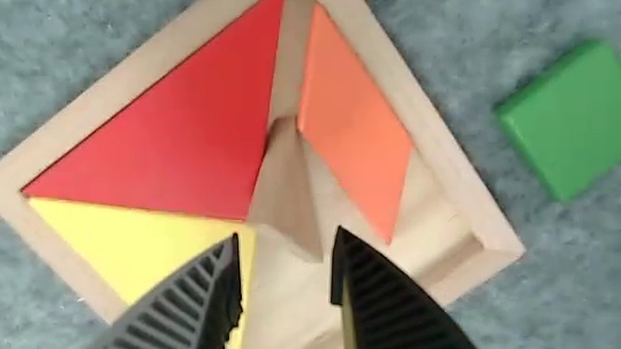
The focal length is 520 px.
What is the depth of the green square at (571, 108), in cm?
15.7
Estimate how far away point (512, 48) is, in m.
0.154
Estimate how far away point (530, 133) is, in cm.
15.2
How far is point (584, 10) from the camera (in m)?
0.150
